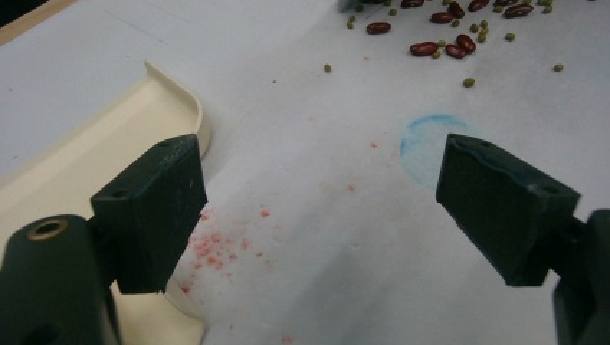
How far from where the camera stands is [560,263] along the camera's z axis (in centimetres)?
6.6

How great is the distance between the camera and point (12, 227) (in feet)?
0.59

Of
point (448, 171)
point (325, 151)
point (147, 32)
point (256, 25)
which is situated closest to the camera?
point (448, 171)

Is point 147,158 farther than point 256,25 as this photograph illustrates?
No

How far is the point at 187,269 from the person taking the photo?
0.15 m

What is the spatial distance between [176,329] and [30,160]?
163 mm

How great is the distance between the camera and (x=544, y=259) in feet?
0.23

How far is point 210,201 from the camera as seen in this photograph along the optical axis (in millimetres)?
170

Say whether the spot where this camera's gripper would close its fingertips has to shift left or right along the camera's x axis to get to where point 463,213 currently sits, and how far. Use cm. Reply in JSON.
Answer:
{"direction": "right", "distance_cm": 4.2}

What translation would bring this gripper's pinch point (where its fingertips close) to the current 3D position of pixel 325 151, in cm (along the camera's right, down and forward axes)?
(0.7, -0.7, 6.7)

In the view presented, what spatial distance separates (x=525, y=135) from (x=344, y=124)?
9.4 cm

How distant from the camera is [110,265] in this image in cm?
7.0

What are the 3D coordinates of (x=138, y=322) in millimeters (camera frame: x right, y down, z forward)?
(-75, 68, 140)

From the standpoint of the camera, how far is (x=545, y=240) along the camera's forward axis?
6.8 centimetres

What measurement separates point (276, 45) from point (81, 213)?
0.17 metres

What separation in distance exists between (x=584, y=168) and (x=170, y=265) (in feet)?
0.59

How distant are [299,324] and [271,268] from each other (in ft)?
0.09

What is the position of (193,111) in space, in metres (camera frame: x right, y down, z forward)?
(-0.070, -0.038, 0.195)

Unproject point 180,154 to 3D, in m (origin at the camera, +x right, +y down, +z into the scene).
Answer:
(-0.036, -0.005, 0.090)

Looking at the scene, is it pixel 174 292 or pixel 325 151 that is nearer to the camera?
pixel 174 292

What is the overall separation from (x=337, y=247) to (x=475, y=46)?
0.15 metres

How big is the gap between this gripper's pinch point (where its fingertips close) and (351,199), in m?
0.06

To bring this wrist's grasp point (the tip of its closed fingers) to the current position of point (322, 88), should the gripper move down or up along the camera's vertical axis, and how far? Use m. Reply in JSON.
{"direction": "up", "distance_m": 0.050}

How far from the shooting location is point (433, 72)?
193mm

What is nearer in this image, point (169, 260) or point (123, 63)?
point (169, 260)

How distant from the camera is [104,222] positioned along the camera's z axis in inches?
2.74

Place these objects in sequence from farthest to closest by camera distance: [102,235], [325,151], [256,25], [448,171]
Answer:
[256,25] → [325,151] → [448,171] → [102,235]
